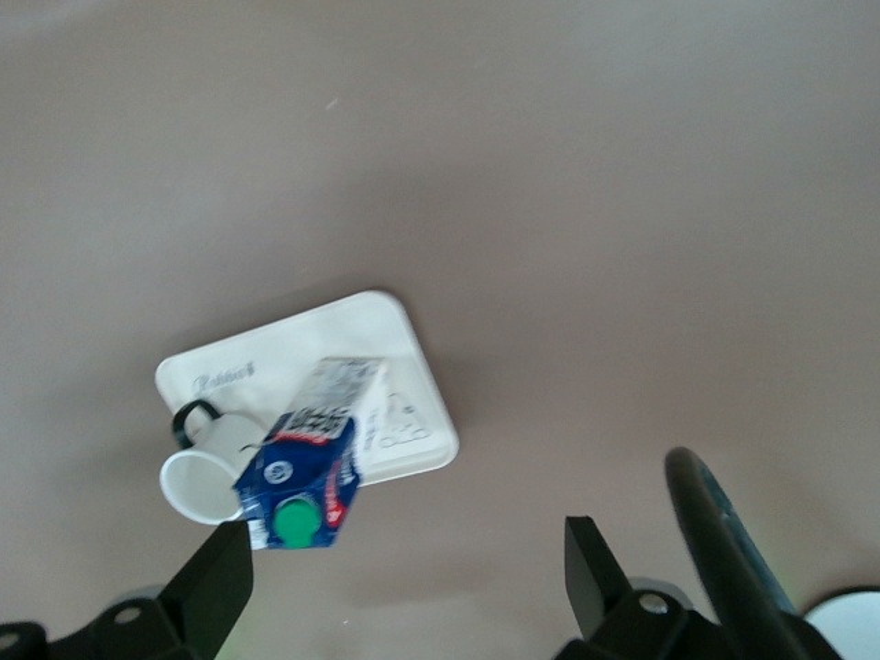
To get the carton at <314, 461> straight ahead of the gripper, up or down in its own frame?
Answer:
Down.
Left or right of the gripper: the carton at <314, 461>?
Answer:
Left.
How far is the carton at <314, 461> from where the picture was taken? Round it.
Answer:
42 cm.
